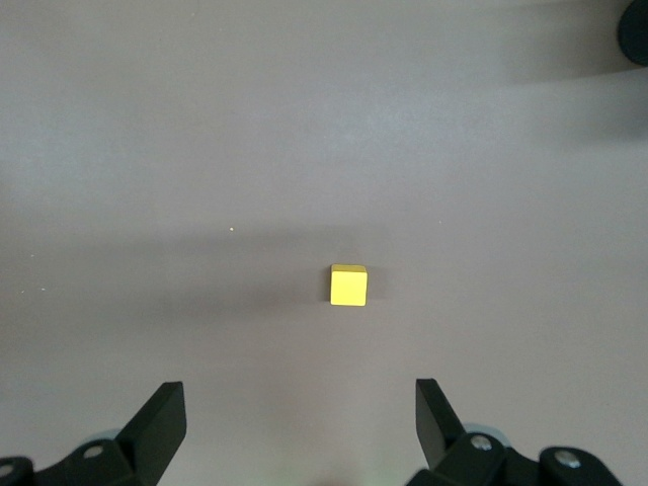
> Determine the physical width of the yellow block at (347,277).
about 49 mm
